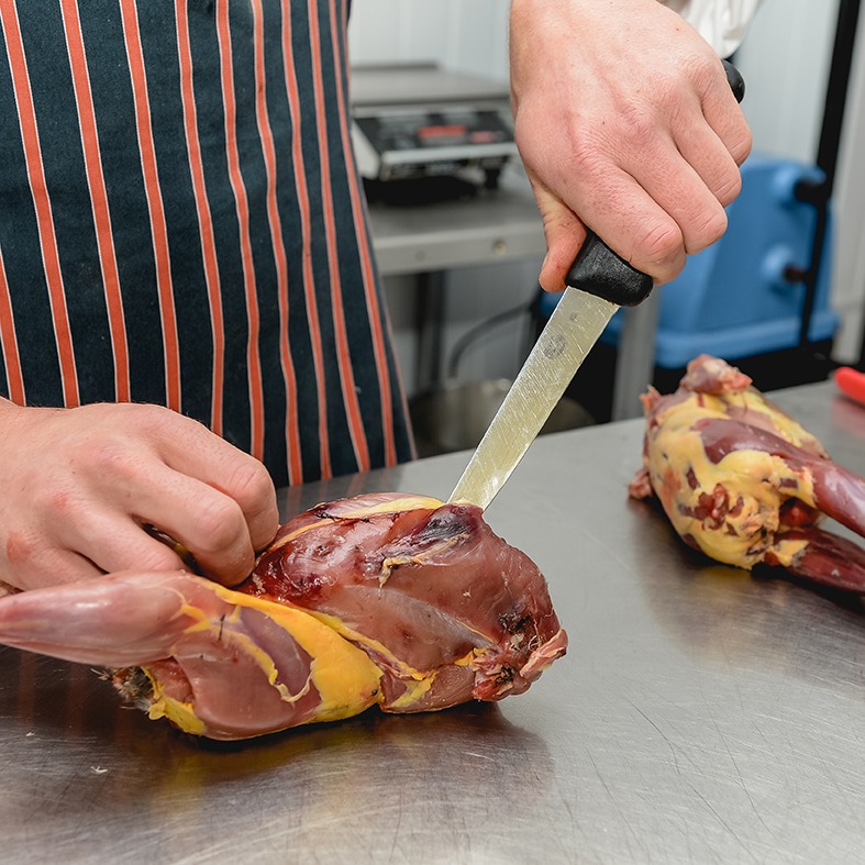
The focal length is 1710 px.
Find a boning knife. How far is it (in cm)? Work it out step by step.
Position in the image: (558, 357)
Edge pixels: (466, 499), (736, 70)
Size in the image = √((736 - 466)² + (499 - 70)²) = 507 px
Actual size ≈ 24.9 cm
Depth = focal length · actual size / size in the image = 1710 · 24.9 / 507 = 84.0 cm
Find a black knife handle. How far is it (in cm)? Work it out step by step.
Position in the image: (611, 265)
Edge pixels: (594, 294), (739, 71)
Size in the image = √((739 - 594)² + (294 - 71)²) = 266 px
Actual size ≈ 13.1 cm
Depth = focal length · actual size / size in the image = 1710 · 13.1 / 266 = 84.2 cm
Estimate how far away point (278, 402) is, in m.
0.987
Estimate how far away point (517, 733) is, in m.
0.785
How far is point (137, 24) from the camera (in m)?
0.894
